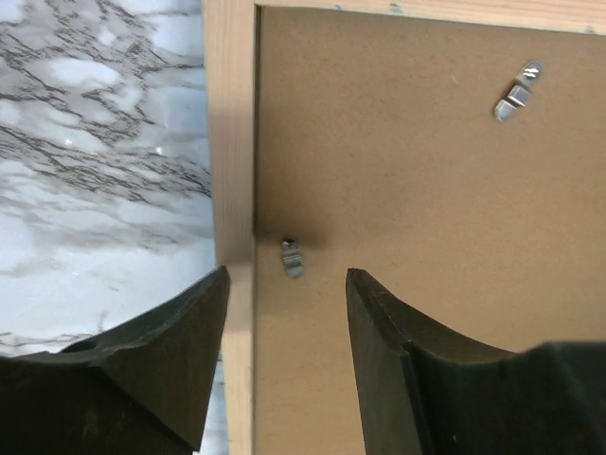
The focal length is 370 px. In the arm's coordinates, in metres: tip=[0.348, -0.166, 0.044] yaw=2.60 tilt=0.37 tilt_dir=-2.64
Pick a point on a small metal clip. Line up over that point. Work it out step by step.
Small metal clip: at (291, 253)
Where the gripper would land: (282, 250)
Gap right in the image ≈ 0.003 m
Gap up in the image ≈ -0.002 m
Image right, in the arm's axes = (cos(yaw), sin(yaw)) = (cos(2.60), sin(2.60)) = (-0.857, 0.516)
Image up, in the arm's axes = (-sin(yaw), cos(yaw)) = (-0.516, -0.857)
Move = gap right * image right + gap up * image up = 0.003 * (-0.857, 0.516) + (-0.002) * (-0.516, -0.857) = (-0.002, 0.003) m
Target = tip + move = (0.348, -0.166) + (-0.002, 0.003) = (0.346, -0.163) m
Distance to move = sqrt((-0.002)^2 + 0.003^2) = 0.004 m
Lined up to begin with (within 0.02 m)? 0.004 < 0.02, so yes
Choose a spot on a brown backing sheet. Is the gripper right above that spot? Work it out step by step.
Brown backing sheet: at (388, 165)
Where the gripper would land: (282, 250)
Gap right in the image ≈ 0.045 m
Gap up in the image ≈ 0.038 m
Image right, in the arm's axes = (cos(yaw), sin(yaw)) = (cos(2.60), sin(2.60)) = (-0.857, 0.516)
Image up, in the arm's axes = (-sin(yaw), cos(yaw)) = (-0.516, -0.857)
Move = gap right * image right + gap up * image up = 0.045 * (-0.857, 0.516) + 0.038 * (-0.516, -0.857) = (-0.058, -0.009) m
Target = tip + move = (0.348, -0.166) + (-0.058, -0.009) = (0.290, -0.175) m
Distance to move = sqrt((-0.058)^2 + (-0.009)^2) = 0.059 m
Lined up (within 0.02 m)? 0.059 >= 0.02, so no
